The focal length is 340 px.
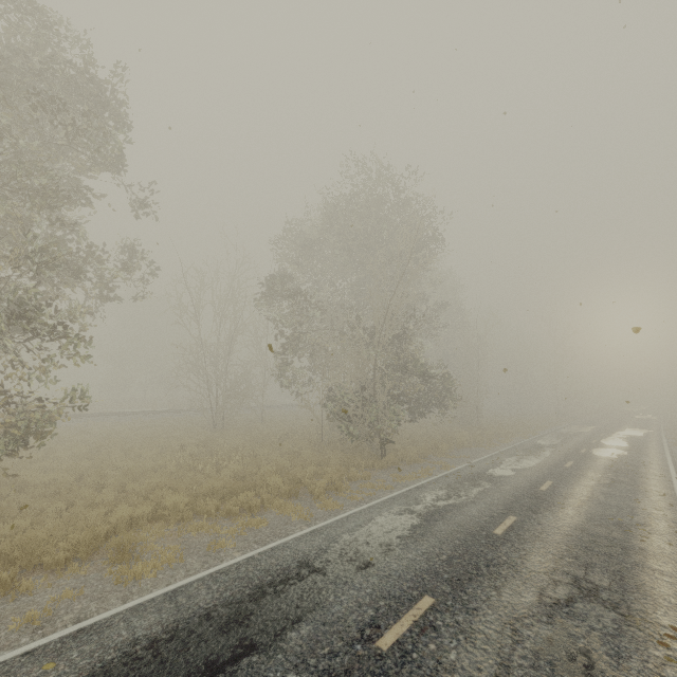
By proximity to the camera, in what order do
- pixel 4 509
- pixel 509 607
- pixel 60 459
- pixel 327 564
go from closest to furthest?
pixel 509 607 → pixel 327 564 → pixel 4 509 → pixel 60 459

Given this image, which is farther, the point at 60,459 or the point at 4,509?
the point at 60,459

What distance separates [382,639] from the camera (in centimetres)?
477

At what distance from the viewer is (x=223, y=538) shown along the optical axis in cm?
791

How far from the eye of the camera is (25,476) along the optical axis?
1143 centimetres

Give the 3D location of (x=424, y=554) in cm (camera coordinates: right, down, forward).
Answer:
(183, 460, 720)

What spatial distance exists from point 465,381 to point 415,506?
902 inches

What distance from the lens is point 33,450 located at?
16000 mm

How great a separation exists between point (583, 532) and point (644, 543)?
1.26 meters

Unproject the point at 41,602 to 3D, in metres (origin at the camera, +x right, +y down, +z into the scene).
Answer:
(-5.08, 4.52, 5.80)

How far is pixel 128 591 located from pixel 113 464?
9.13 m

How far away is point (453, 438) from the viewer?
2273cm

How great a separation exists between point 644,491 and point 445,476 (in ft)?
22.9

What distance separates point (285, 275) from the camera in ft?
62.1

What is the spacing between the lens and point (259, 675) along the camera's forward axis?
13.6 ft

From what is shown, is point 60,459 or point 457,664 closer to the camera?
point 457,664

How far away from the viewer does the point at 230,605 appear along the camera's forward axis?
549 cm

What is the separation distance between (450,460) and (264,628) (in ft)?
47.7

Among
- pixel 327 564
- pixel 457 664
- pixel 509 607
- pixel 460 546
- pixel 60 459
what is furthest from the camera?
pixel 60 459

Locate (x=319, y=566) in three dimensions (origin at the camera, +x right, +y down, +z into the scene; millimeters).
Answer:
(-367, 4517, 6707)

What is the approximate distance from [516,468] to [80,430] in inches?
1017

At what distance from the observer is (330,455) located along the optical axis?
17188 millimetres

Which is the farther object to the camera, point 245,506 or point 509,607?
point 245,506
